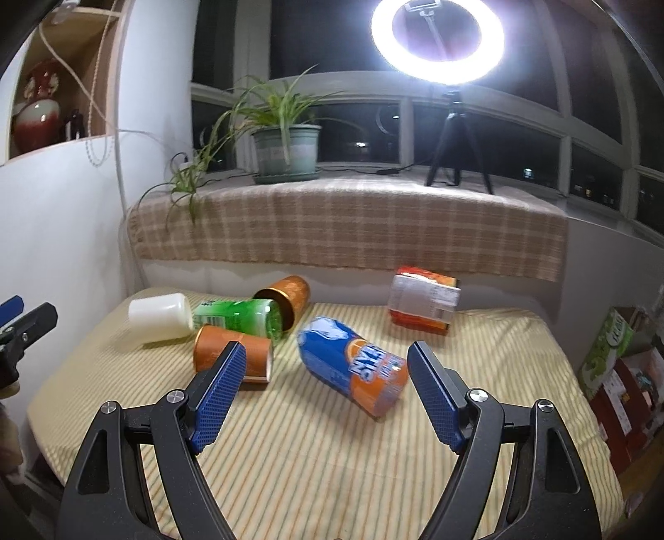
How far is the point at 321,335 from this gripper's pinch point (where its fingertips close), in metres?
0.140

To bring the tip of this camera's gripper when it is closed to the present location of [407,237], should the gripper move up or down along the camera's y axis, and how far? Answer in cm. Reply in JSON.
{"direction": "up", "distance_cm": 9.6}

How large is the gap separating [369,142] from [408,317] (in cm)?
92.8

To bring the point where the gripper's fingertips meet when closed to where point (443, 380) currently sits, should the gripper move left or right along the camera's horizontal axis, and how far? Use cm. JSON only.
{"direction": "right", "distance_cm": 4.2}

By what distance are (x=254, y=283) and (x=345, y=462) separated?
0.364 m

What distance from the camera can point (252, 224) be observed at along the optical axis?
0.418 metres

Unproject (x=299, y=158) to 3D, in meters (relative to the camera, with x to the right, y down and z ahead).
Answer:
(-0.056, -0.231, 0.464)

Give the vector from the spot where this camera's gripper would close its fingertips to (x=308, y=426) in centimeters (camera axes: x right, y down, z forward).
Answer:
(-2.0, 11.5, 9.6)

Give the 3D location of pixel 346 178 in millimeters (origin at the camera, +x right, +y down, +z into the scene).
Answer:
(39, -199, 493)

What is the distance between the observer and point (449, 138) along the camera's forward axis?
0.363 m

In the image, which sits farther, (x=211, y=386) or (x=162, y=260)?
(x=162, y=260)

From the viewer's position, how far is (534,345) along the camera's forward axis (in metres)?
0.277

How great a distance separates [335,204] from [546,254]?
0.386 meters

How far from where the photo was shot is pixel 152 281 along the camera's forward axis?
0.536 metres

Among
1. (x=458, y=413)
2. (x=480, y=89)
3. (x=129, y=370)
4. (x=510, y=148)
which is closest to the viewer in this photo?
(x=458, y=413)

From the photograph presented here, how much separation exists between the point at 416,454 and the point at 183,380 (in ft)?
0.931

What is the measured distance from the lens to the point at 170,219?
0.445m

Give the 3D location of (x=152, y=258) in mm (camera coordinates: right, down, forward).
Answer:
(-415, -42, 503)

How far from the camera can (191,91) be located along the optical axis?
0.585 meters

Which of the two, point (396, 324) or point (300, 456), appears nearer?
point (300, 456)

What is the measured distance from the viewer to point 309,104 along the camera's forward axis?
0.444 meters

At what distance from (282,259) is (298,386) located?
230 millimetres

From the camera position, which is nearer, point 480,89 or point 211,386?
point 211,386

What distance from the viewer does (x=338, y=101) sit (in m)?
0.929

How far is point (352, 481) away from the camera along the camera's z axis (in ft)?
0.554

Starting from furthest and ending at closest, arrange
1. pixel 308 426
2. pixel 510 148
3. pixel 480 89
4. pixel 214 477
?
1. pixel 510 148
2. pixel 480 89
3. pixel 308 426
4. pixel 214 477

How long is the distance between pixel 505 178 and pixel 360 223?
3.371 feet
